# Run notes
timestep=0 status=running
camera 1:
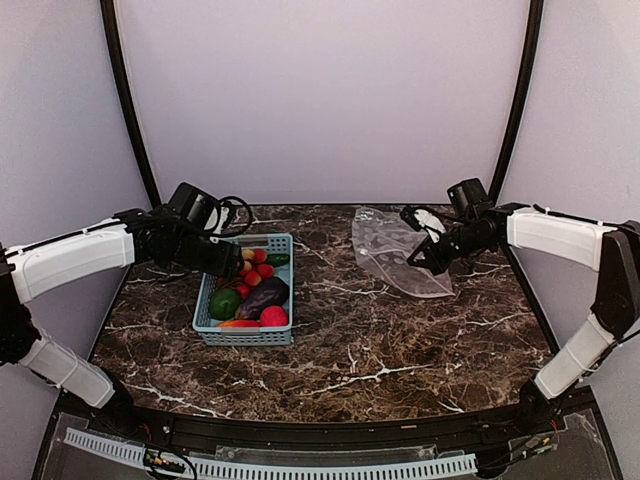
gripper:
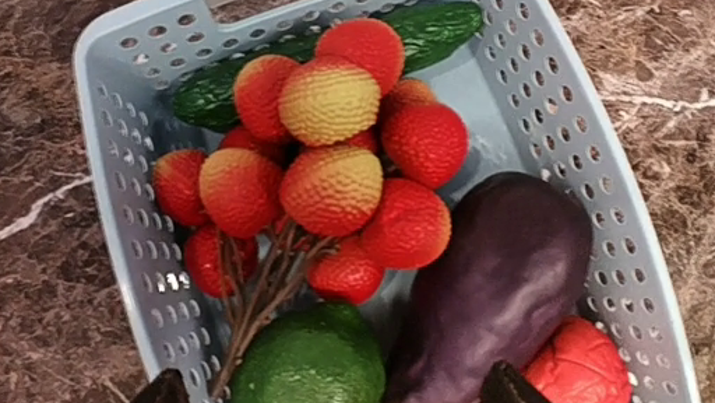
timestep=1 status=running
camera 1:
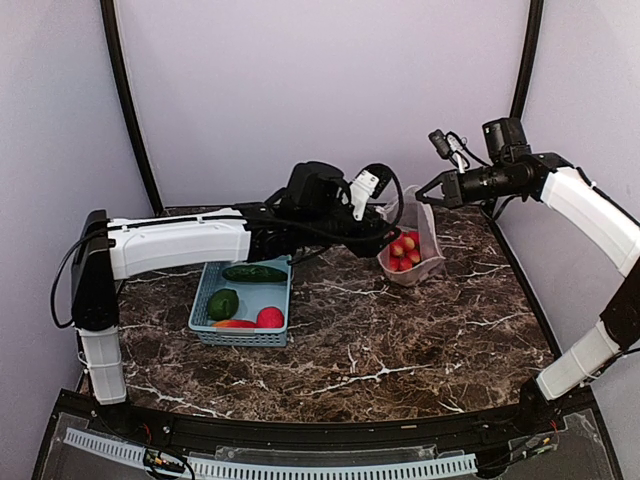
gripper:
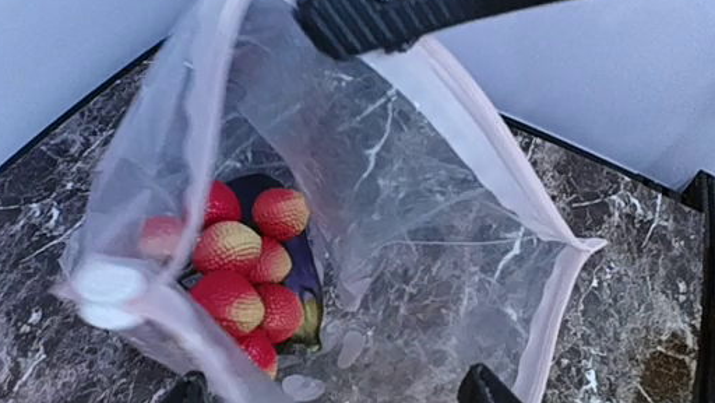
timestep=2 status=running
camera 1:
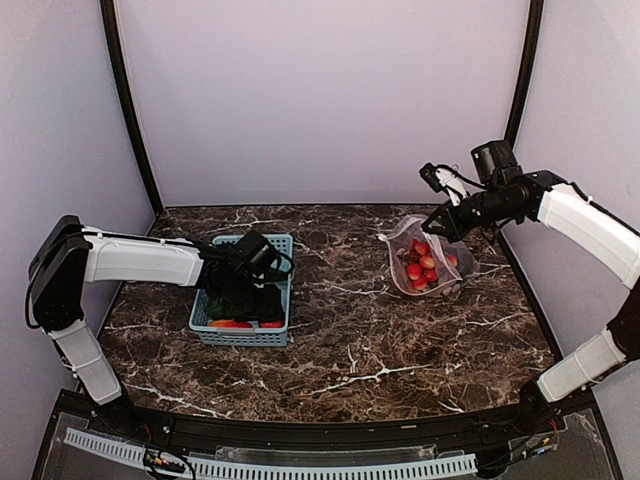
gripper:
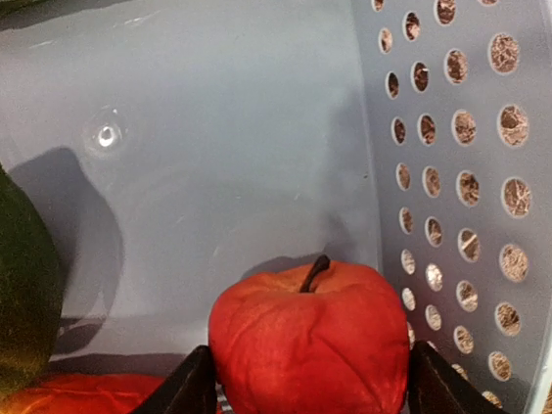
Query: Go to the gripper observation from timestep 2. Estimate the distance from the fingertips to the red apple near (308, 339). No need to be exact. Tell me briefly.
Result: Looks like 26 millimeters.
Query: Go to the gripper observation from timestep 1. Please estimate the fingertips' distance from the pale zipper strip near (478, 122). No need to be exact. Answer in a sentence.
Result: The gap is 75 millimeters.
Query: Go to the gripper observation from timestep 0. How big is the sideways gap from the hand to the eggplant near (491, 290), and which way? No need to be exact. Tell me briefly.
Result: Roughly 64 millimeters right.
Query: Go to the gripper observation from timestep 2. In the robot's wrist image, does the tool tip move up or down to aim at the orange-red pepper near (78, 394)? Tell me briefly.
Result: Looks like down.
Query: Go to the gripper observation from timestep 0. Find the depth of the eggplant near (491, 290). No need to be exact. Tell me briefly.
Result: Around 178 millimeters.
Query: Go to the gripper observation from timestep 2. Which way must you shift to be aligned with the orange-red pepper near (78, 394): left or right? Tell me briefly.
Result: Should be left.
